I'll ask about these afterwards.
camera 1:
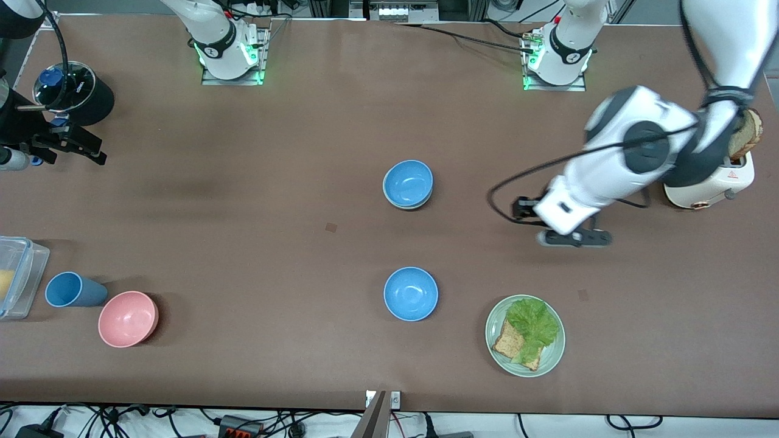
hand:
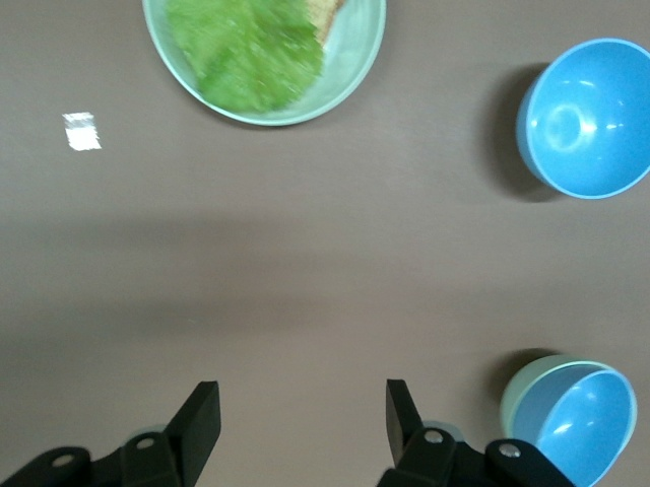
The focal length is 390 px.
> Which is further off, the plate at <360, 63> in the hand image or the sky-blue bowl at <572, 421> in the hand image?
The sky-blue bowl.
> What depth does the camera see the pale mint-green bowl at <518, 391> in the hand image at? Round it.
39 centimeters.
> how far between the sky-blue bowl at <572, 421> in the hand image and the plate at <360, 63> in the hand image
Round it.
42 centimeters.
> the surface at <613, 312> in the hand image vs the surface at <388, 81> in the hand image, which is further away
The surface at <613, 312> in the hand image.
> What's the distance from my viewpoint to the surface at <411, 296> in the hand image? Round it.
41 centimeters.
